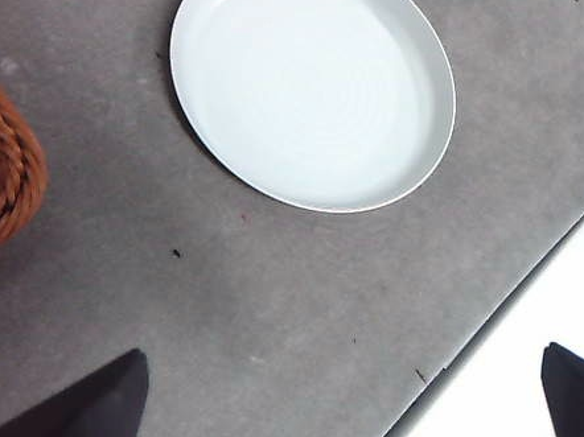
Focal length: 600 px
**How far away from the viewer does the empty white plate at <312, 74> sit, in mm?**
394

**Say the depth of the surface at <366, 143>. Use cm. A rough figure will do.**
39

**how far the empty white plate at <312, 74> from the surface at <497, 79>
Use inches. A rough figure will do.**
6

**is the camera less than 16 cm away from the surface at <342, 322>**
No

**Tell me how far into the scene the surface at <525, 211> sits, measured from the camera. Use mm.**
411

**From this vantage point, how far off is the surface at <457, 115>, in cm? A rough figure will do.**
42

